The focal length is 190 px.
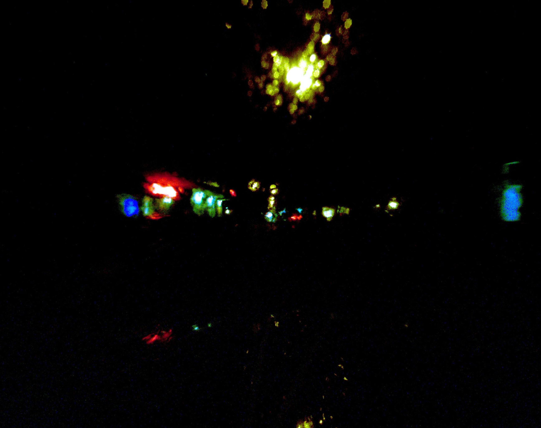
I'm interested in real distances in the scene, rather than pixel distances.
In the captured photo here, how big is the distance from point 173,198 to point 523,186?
17.5 metres

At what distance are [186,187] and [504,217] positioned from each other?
1725 cm

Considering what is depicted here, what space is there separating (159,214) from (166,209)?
2.58ft

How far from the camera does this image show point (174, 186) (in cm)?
1322

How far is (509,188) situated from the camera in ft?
21.9

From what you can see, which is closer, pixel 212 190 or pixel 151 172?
pixel 151 172

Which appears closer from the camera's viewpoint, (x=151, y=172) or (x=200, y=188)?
(x=151, y=172)

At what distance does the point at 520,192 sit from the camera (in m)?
6.84

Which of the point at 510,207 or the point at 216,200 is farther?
the point at 216,200

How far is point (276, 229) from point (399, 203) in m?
11.2

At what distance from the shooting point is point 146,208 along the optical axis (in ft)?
38.8

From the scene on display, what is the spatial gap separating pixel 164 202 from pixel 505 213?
1929 centimetres

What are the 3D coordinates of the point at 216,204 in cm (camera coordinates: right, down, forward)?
(-723, -154, 2509)

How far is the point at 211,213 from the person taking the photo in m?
23.0

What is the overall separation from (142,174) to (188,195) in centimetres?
716

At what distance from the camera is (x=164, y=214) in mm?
14364

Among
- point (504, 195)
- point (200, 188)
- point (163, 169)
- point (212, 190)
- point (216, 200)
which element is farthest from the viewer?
point (216, 200)

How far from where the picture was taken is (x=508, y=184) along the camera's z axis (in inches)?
264

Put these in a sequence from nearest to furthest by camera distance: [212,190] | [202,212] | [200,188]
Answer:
1. [200,188]
2. [212,190]
3. [202,212]

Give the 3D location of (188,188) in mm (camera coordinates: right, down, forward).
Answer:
(-6423, -2123, 14703)

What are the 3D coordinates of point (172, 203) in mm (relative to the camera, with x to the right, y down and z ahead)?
(-7648, -964, 14675)

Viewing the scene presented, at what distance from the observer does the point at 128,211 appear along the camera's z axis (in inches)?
388

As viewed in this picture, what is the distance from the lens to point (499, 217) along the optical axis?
8.15 metres
